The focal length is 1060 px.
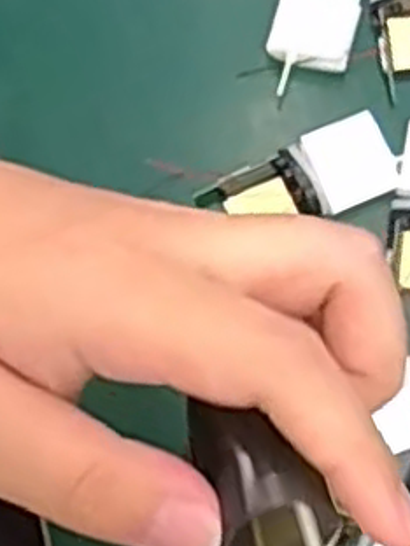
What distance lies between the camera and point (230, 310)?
222 mm

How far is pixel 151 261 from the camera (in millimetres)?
230

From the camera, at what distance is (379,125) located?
46.7 centimetres

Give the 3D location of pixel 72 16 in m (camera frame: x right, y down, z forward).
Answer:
(-0.063, -0.122, 0.497)

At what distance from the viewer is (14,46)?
19.65 inches

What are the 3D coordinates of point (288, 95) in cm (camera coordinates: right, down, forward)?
(3.8, -8.2, 48.2)

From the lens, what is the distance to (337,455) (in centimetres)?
21.3

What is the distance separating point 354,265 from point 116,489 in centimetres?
7.0

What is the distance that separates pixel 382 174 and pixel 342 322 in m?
0.24

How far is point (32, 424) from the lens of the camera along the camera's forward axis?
0.23 metres

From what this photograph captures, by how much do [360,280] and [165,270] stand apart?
43 mm

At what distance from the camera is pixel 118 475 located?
226 millimetres

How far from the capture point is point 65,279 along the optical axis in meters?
0.23

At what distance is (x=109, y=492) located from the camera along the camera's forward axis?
0.23m

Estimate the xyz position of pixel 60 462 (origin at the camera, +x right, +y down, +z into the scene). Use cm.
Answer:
(-3.0, 3.9, 22.7)
